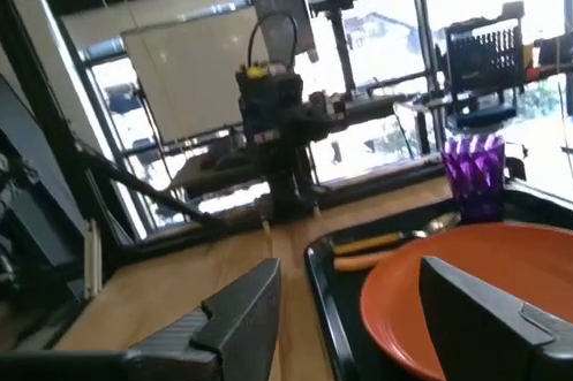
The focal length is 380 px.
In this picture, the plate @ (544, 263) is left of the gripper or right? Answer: right
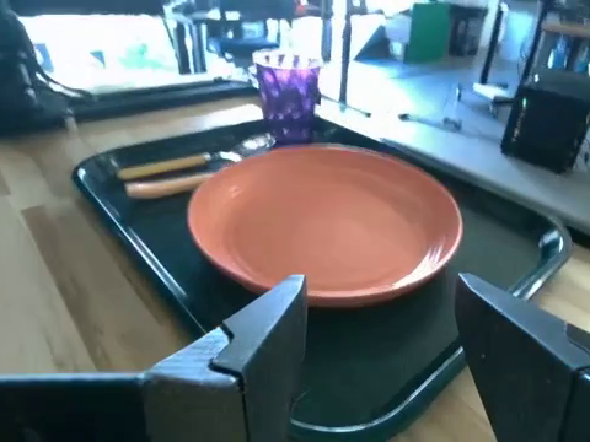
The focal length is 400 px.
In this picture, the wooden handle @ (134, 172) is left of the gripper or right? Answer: left
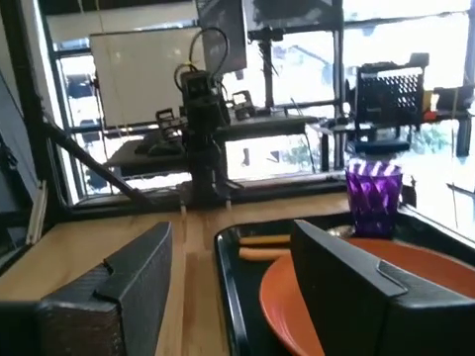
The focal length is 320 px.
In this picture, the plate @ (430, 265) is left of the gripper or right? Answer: right
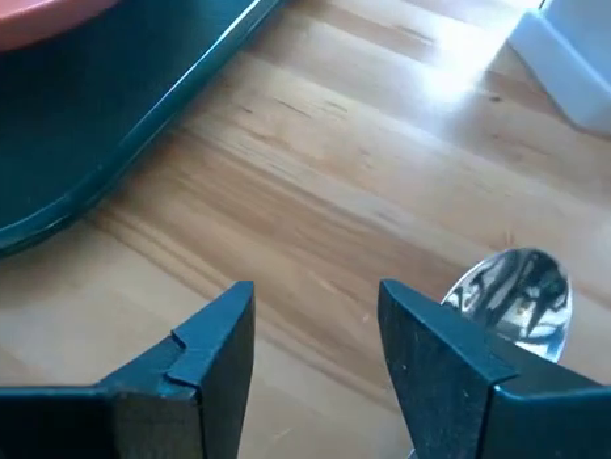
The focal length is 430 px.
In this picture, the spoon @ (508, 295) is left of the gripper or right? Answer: right
